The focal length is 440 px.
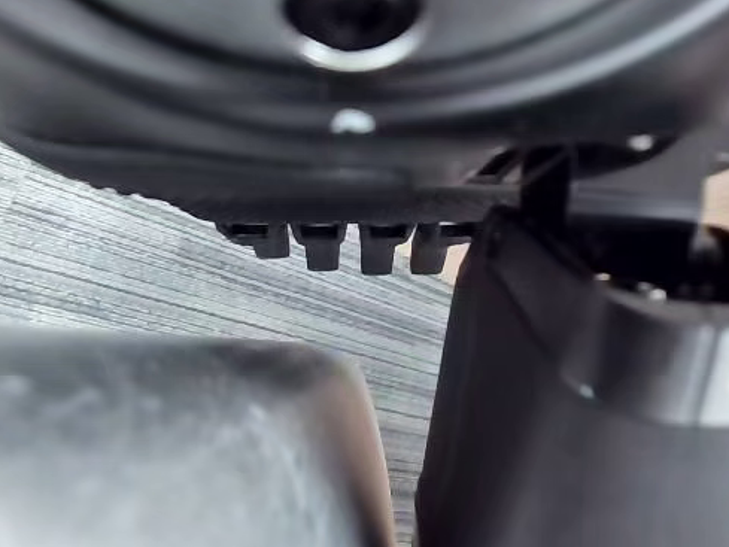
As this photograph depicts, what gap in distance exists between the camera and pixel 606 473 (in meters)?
0.044

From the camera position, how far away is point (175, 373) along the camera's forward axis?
63 mm

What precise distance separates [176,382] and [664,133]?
0.069 m

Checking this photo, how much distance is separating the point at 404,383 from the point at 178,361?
57.7 centimetres

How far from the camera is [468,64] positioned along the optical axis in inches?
1.79

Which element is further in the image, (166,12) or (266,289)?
(266,289)

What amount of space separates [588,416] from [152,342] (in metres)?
0.059

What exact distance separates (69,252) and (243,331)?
0.617 ft

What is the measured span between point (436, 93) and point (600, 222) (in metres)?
0.025

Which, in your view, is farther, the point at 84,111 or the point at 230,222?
the point at 230,222

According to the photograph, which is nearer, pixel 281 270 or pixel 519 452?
pixel 519 452

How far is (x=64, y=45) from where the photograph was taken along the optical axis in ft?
0.146

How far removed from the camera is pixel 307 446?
0.065 metres

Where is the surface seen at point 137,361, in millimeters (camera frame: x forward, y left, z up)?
(61, 31, -12)

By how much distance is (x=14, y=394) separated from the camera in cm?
4.9

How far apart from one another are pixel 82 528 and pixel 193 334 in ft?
1.505

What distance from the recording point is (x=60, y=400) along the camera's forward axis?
5.2 centimetres

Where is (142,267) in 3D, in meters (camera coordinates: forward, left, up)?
(0.457, 0.231, 0.006)

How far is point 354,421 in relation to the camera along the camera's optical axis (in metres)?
0.080

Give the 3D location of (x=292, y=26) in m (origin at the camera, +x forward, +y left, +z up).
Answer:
(0.044, 0.007, 0.024)

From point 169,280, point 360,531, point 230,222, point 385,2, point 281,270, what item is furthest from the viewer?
point 281,270

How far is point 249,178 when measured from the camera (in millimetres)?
61

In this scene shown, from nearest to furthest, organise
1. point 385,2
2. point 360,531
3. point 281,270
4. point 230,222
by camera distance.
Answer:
point 385,2, point 360,531, point 230,222, point 281,270
